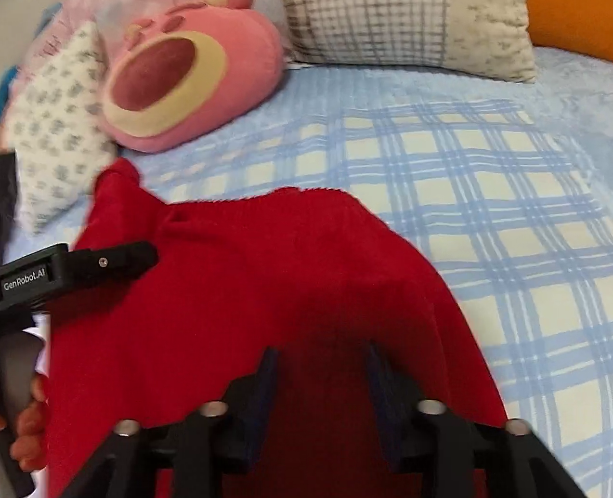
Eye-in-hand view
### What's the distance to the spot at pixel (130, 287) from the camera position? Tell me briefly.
Roughly 15.1 cm.

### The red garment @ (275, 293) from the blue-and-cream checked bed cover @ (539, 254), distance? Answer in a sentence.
The distance is about 16.1 cm.

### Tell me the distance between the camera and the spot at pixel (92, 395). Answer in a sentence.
It's about 11.2 cm away.

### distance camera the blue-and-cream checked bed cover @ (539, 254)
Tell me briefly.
About 14.4 cm from the camera.

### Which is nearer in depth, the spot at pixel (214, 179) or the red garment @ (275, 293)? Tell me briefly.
Closer: the red garment @ (275, 293)

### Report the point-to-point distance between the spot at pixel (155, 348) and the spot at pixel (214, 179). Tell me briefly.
Approximately 22.2 cm.

